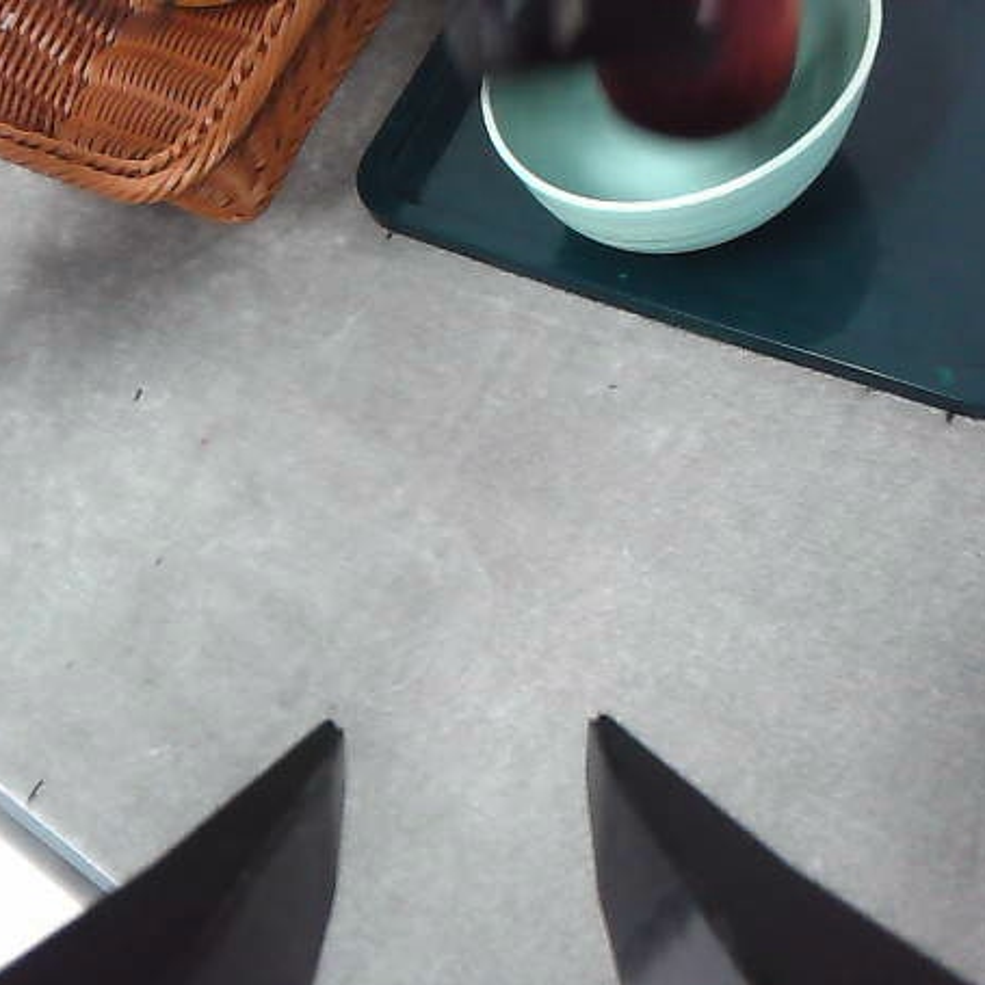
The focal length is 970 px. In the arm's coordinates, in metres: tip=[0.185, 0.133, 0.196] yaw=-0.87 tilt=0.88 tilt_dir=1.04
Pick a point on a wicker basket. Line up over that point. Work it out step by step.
Wicker basket: at (128, 98)
Spot straight below the gripper: (695, 879)
Gap right in the image ≈ -0.221 m
Gap up in the image ≈ 0.344 m
Image right, in the arm's axes = (cos(yaw), sin(yaw)) = (cos(-0.87), sin(-0.87)) = (0.645, -0.764)
Image up, in the arm's axes = (-sin(yaw), cos(yaw)) = (0.764, 0.645)
Move = gap right × image right + gap up × image up = -0.221 × (0.645, -0.764) + 0.344 × (0.764, 0.645) = (0.120, 0.391) m
Goal = tip + move = (0.185, 0.133) + (0.120, 0.391) = (0.305, 0.524) m
Distance to move = √(0.120² + 0.391²) = 0.409 m
Lined up to begin with (within 0.02 m)? 0.409 ≥ 0.02, so no
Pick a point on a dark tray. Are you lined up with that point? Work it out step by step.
Dark tray: at (947, 271)
Spot straight below the gripper: (695, 879)
Gap right in the image ≈ 0.095 m
Gap up in the image ≈ 0.173 m
Image right, in the arm's axes = (cos(yaw), sin(yaw)) = (cos(-0.87), sin(-0.87)) = (0.645, -0.764)
Image up, in the arm's axes = (-sin(yaw), cos(yaw)) = (0.764, 0.645)
Move = gap right × image right + gap up × image up = 0.095 × (0.645, -0.764) + 0.173 × (0.764, 0.645) = (0.193, 0.039) m
Goal = tip + move = (0.185, 0.133) + (0.193, 0.039) = (0.378, 0.172) m
Distance to move = √(0.193² + 0.039²) = 0.197 m
Lined up (within 0.02 m)? 0.197 ≥ 0.02, so no
